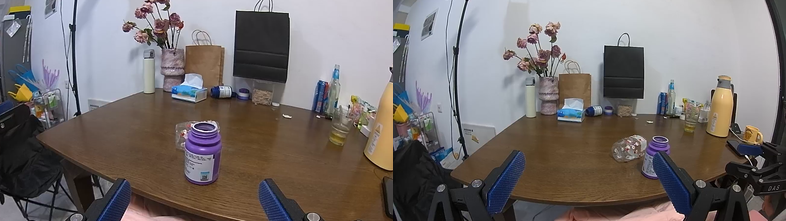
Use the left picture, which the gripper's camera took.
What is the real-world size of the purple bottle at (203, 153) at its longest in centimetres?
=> 11.2 centimetres
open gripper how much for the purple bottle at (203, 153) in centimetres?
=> 6.1 centimetres
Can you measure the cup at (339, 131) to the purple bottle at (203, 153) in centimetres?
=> 48.6 centimetres
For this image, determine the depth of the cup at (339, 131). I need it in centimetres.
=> 46.3 centimetres
